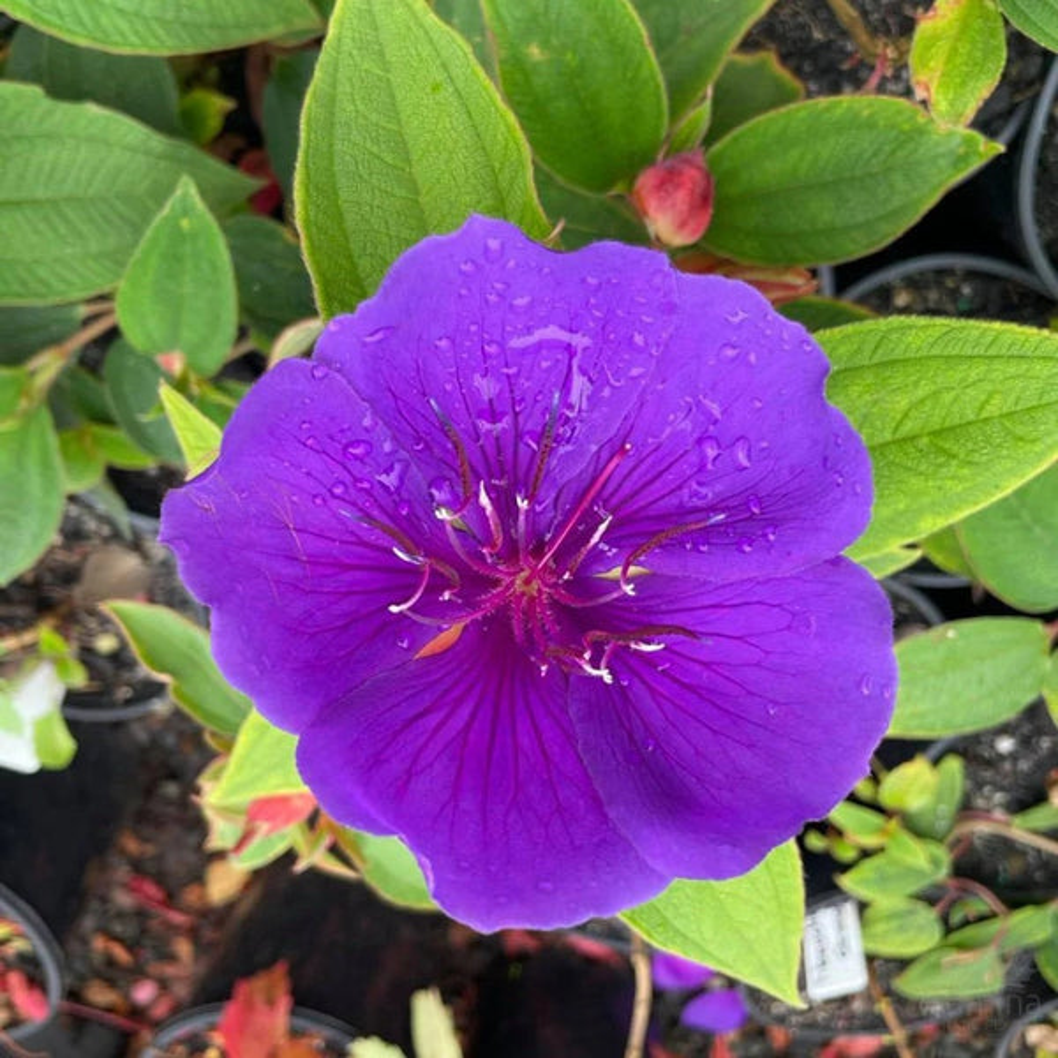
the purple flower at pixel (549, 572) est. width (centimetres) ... 9.2
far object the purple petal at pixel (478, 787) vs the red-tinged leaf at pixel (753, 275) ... red-tinged leaf
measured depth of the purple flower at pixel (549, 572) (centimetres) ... 26.7
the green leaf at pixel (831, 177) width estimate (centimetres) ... 2.6
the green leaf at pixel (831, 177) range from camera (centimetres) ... 31.3
